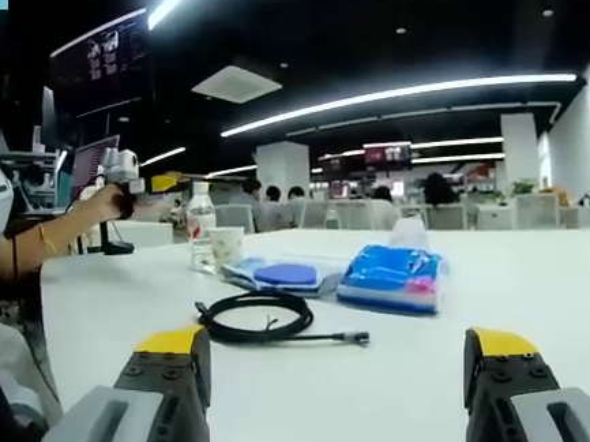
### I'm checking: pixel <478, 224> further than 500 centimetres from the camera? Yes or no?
No

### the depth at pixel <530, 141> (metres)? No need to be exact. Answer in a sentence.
The range from the camera to pixel <530, 141> is 3.65 metres.

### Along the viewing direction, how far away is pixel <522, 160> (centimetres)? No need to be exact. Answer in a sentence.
The z-distance from the camera to pixel <522, 160> is 377 centimetres.

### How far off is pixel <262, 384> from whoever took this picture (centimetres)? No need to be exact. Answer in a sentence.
In camera coordinates, pixel <262, 384> has a depth of 19 centimetres.

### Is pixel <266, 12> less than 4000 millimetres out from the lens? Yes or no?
Yes

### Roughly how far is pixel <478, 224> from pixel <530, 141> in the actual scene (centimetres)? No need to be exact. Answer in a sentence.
Measured point to point, pixel <478, 224> and pixel <530, 141> are 280 centimetres apart.

